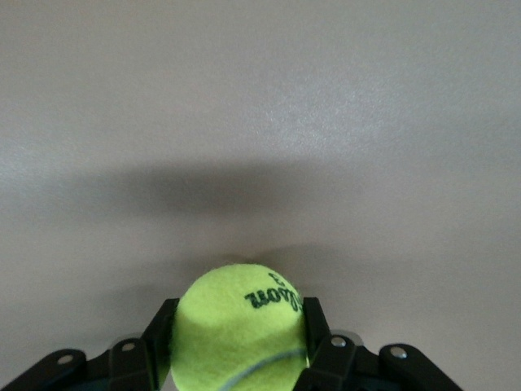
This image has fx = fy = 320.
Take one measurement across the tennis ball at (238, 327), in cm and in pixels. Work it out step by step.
Actual size ≈ 5.5 cm
Opposite edges: (172, 327), (304, 327)
Size in the image = 304 - 172 = 132 px
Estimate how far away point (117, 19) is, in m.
0.16
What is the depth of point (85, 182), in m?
0.17
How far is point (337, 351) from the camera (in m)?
0.11
